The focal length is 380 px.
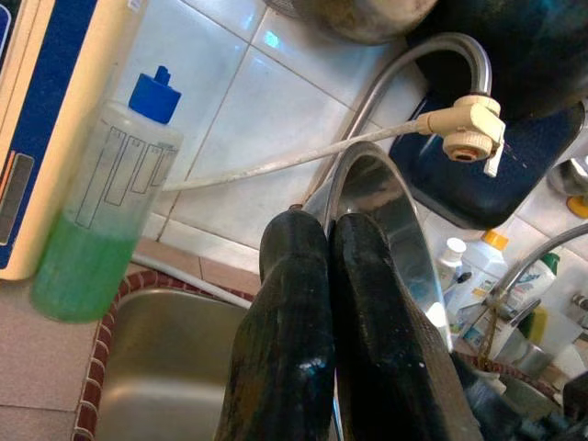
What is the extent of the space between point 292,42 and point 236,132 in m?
0.130

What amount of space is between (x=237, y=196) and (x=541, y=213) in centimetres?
59.6

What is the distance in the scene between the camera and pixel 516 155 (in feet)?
1.865

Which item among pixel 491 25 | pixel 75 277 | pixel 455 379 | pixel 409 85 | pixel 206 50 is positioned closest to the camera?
pixel 455 379

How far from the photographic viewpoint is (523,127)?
1.808 feet

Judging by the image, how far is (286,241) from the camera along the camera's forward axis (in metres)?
0.085

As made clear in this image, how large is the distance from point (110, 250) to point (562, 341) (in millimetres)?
920

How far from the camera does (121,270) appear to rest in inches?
11.95

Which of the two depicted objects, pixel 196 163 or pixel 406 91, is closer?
pixel 196 163

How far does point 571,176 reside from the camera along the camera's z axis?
0.658 metres

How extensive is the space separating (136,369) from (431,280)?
0.345 m

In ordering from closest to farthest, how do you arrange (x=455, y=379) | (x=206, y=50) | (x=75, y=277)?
(x=455, y=379) < (x=75, y=277) < (x=206, y=50)

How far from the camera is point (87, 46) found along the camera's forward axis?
227 mm

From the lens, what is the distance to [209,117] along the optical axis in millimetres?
447

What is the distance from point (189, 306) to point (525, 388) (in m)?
0.730

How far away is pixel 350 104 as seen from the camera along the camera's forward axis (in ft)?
1.664

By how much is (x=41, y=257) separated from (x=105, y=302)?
2.33 inches

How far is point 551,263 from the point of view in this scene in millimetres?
710

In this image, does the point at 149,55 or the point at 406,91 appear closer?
the point at 149,55

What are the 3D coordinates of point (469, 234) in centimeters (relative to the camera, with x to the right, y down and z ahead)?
(31.0, 2.4, 66.1)

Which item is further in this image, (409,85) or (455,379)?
(409,85)

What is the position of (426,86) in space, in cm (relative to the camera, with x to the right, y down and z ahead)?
(18.5, -19.2, 52.4)

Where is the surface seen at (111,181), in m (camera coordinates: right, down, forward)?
(-0.130, -0.028, 0.258)
